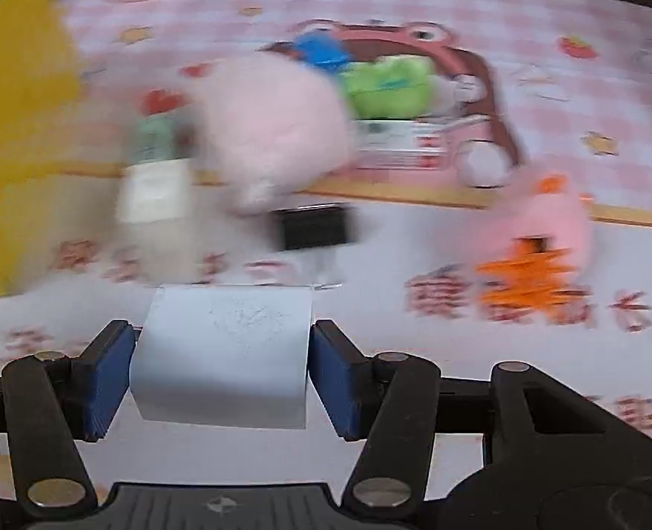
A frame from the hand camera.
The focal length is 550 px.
[request] How far is it from point (377,450) over to point (438,167) in centimetres?
[reply] 28.8 centimeters
[request] Which of these two is further from the camera: point (561,378), point (56,138)?
[reply] Point (56,138)
[request] Which is farther away in this picture, point (438,167) or point (377,450)?
[reply] Point (438,167)
[request] So how far away from us is point (570,155) in this picture in centimetres?
[reply] 34.9 centimeters
